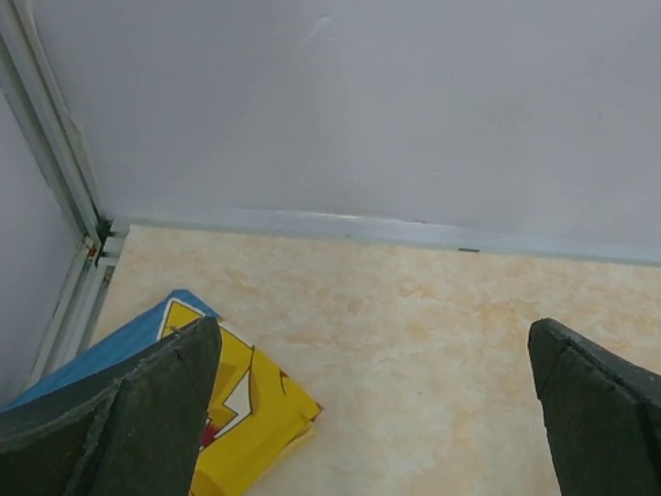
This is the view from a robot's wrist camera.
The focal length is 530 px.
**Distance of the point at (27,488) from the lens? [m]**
The camera is 0.072 m from the point at (27,488).

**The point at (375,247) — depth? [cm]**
The point at (375,247) sits about 63.9 cm away.

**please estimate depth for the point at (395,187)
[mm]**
Its depth is about 617 mm.

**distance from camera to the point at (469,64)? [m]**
That's 0.491 m.

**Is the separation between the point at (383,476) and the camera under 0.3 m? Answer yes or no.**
no

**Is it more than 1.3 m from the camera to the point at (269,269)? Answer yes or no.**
no

